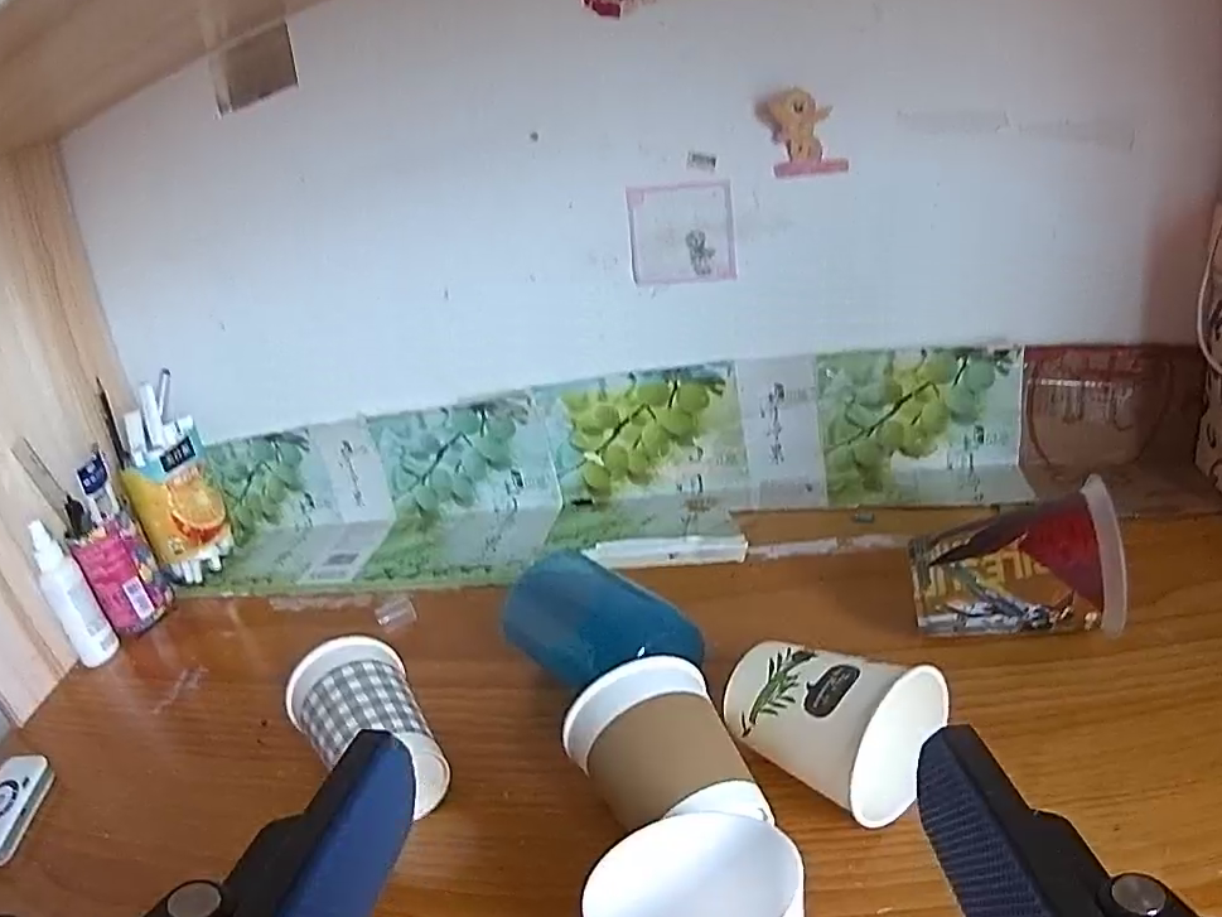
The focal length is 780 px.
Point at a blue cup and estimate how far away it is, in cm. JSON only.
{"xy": [602, 613], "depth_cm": 40.2}
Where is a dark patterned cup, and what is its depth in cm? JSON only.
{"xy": [1019, 577], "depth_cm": 37.1}
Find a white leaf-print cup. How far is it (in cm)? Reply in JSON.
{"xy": [834, 724], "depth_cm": 30.3}
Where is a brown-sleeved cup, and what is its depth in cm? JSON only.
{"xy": [665, 741], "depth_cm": 31.0}
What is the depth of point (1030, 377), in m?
0.53
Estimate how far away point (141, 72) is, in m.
0.42
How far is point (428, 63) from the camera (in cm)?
46.0
